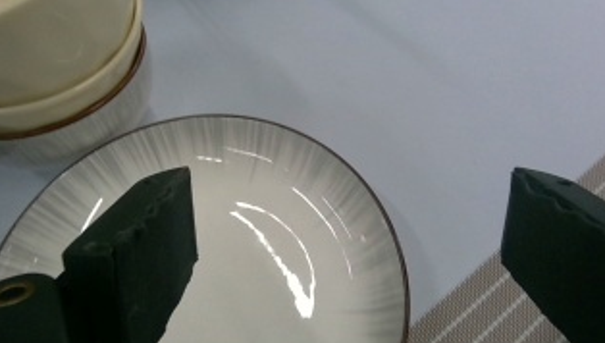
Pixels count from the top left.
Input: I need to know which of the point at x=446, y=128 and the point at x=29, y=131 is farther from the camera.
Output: The point at x=446, y=128
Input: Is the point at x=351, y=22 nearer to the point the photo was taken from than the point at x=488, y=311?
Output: No
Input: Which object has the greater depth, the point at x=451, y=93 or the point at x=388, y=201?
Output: The point at x=451, y=93
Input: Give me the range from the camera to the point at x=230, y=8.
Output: 34.0cm
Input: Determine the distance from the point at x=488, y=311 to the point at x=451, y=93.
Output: 15.2cm
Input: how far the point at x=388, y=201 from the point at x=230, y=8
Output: 20.7cm
